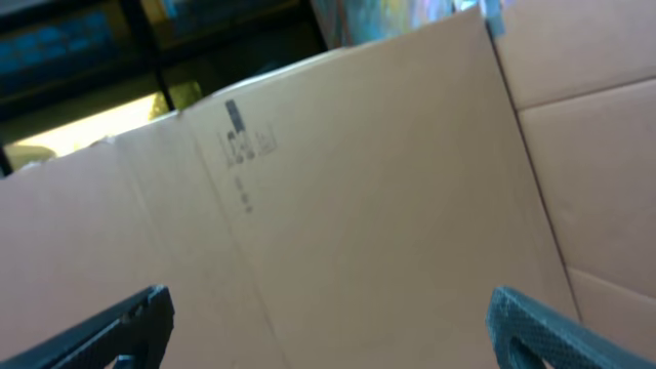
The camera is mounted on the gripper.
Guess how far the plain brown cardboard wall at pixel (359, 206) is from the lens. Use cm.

From the viewpoint of this photo, the plain brown cardboard wall at pixel (359, 206) is 70.8 centimetres away.

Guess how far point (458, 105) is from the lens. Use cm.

From the viewpoint of this photo, point (458, 105) is 72.3 centimetres away.

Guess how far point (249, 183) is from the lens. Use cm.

From the viewpoint of this photo, point (249, 183) is 68.8 centimetres away.

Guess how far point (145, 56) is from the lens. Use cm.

From the viewpoint of this photo, point (145, 56) is 277.5 centimetres away.

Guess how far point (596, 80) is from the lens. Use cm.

From the viewpoint of this photo, point (596, 80) is 54.0 centimetres away.

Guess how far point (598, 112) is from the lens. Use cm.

From the viewpoint of this photo, point (598, 112) is 55.6 centimetres away.

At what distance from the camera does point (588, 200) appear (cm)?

Looking through the camera, point (588, 200) is about 63.3 centimetres away.

